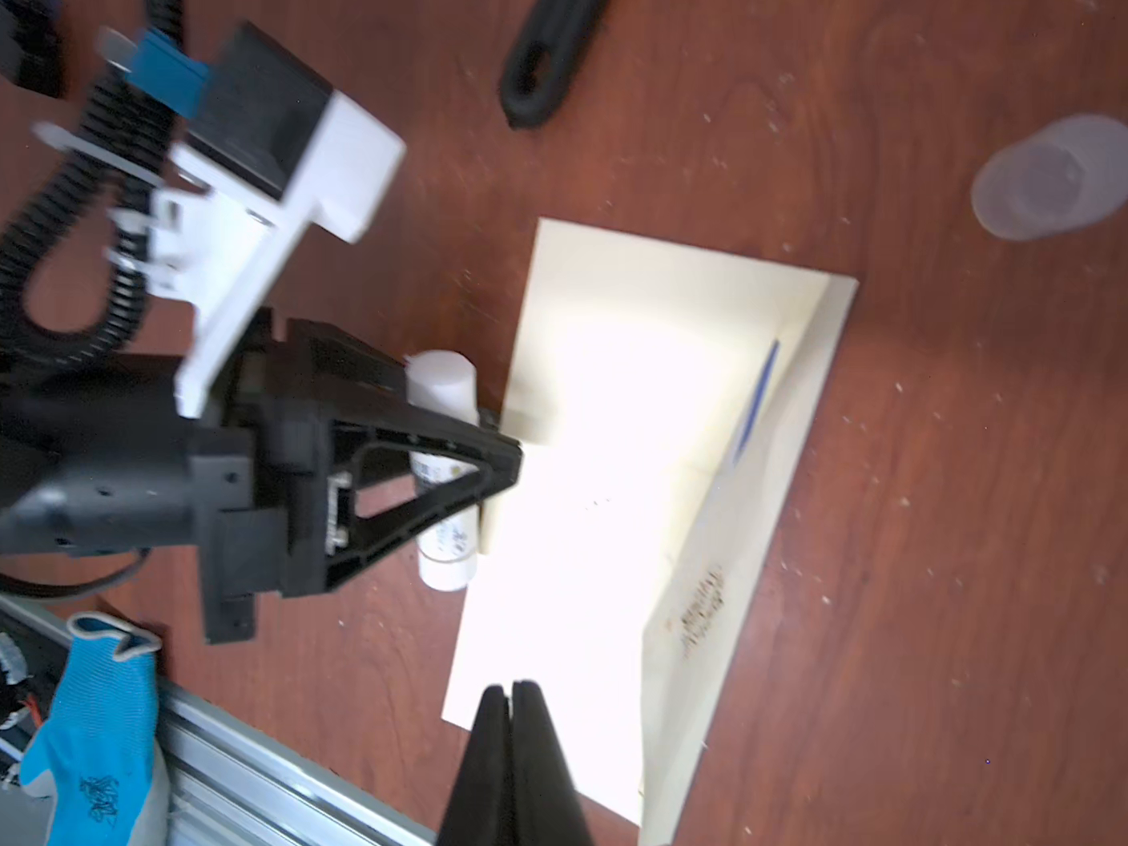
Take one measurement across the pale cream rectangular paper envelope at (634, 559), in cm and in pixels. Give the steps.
Real span: about 22.2 cm
Edge pixels: (587, 795), (698, 249)
Span in the image = sqrt((698 - 587)^2 + (795 - 249)^2) = 557 px
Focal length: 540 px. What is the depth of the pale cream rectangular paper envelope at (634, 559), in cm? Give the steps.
Distance from the camera = focal length * real span / span in the image = 540 * 22.2 / 557 = 21.5 cm
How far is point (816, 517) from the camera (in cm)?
19.1
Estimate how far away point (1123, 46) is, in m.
0.15
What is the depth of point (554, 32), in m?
0.19
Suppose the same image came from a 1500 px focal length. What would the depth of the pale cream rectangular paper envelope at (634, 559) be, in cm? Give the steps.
Distance from the camera = focal length * real span / span in the image = 1500 * 22.2 / 557 = 59.8 cm
